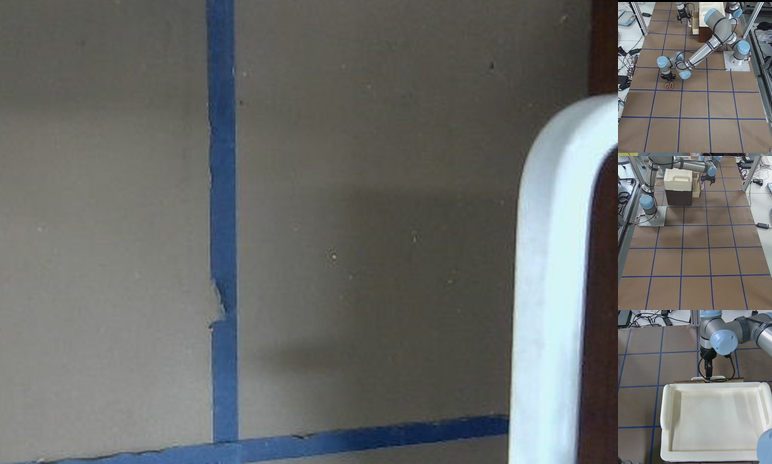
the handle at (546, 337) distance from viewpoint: 6.0 in
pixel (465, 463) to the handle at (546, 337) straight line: 6.8 in
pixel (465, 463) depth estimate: 12.1 in
